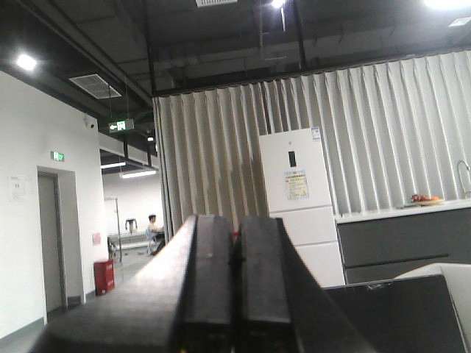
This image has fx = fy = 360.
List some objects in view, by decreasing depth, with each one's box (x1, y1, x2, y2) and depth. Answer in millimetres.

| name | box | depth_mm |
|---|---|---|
| grey curtain | [155, 51, 471, 229] | 4052 |
| black flat panel | [288, 151, 297, 168] | 3428 |
| white refrigerator | [259, 128, 345, 287] | 3412 |
| black flat panel | [327, 275, 466, 353] | 813 |

